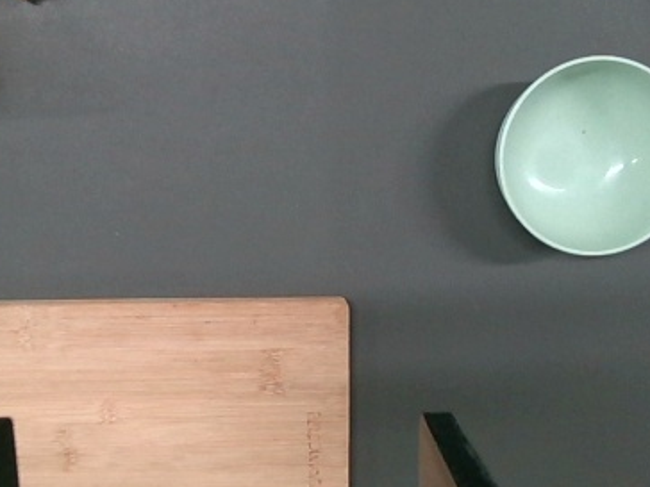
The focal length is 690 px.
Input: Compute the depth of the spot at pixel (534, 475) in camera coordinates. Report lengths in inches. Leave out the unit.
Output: 22.4
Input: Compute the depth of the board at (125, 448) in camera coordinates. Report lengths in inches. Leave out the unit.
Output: 20.5
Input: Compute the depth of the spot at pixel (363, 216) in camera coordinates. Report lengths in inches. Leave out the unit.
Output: 20.5
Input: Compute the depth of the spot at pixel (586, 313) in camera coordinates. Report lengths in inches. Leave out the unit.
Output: 21.7
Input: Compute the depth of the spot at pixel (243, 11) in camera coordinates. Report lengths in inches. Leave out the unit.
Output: 19.2
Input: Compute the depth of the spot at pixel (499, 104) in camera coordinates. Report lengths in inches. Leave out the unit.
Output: 20.4
